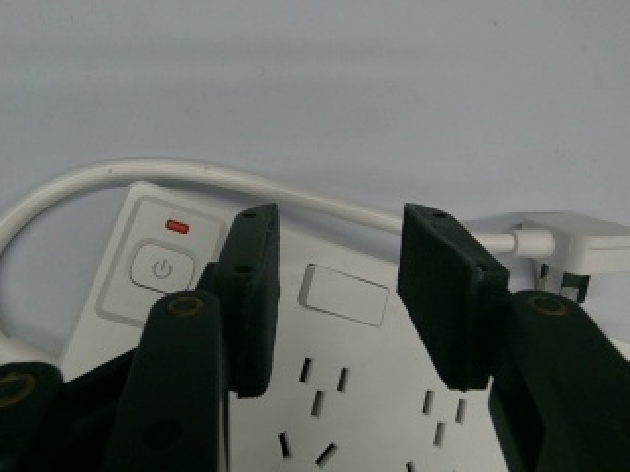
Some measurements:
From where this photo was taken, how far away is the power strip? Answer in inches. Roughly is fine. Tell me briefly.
Maybe 5 inches.
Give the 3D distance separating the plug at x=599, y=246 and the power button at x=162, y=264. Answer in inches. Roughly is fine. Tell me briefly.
About 6 inches apart.
